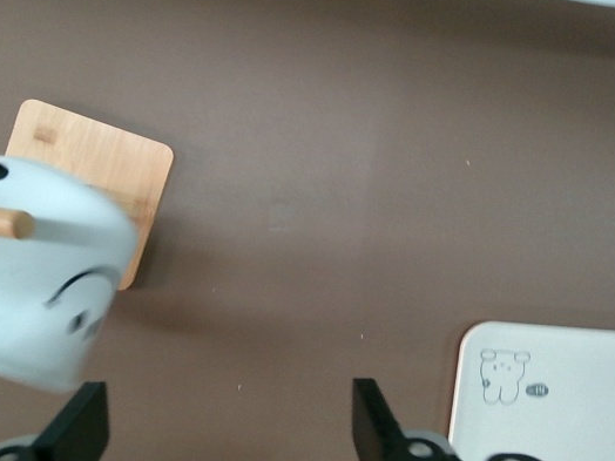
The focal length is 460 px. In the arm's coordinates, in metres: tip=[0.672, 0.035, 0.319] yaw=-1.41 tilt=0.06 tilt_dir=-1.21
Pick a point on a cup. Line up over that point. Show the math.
Cup: at (11, 280)
Spot straight below the gripper: (235, 256)
Gap right in the image ≈ -0.086 m
Gap up in the image ≈ 0.040 m (as if seen from straight overhead; perspective puts the point's pixel below the landing spot)
Image right, in the arm's axes = (cos(yaw), sin(yaw)) = (cos(-1.41), sin(-1.41)) = (0.160, -0.987)
Image up, in the arm's axes = (-sin(yaw), cos(yaw)) = (0.987, 0.160)
Move = gap right * image right + gap up * image up = -0.086 * (0.160, -0.987) + 0.040 * (0.987, 0.160) = (0.026, 0.091) m
New position = tip + move = (0.672, 0.035) + (0.026, 0.091) = (0.698, 0.126) m
Distance to move = sqrt(0.026^2 + 0.091^2) = 0.095 m
Lined up to begin with (within 0.02 m)? 0.095 >= 0.02, so no
